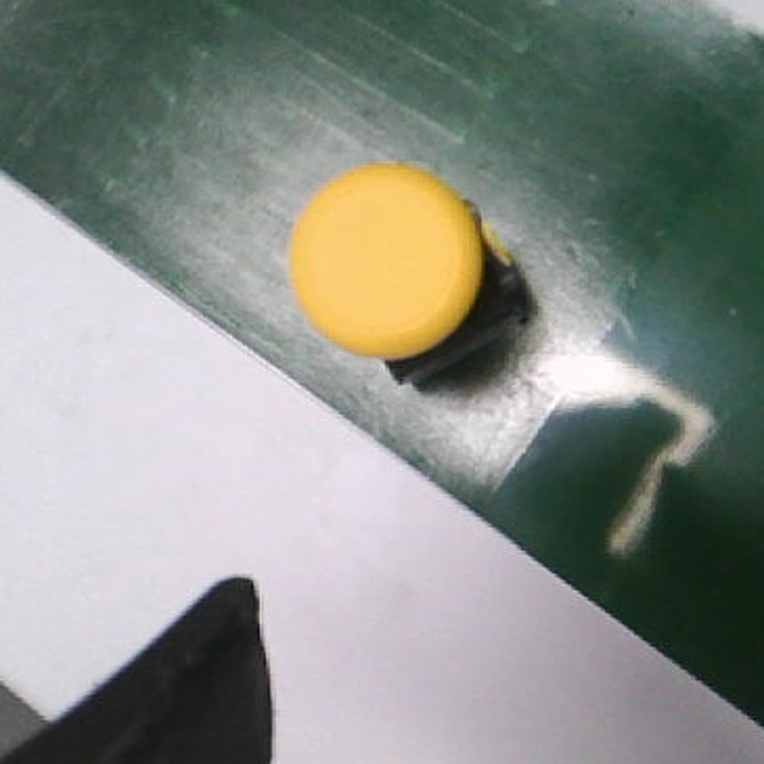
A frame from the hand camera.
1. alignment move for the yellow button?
Left by 1.0 in / up by 1.1 in.
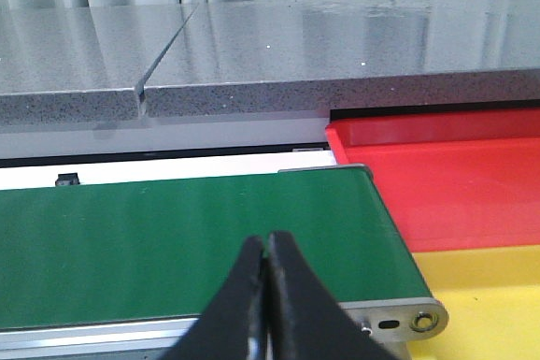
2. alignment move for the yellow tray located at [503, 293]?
Right by 6.7 in / down by 5.7 in.
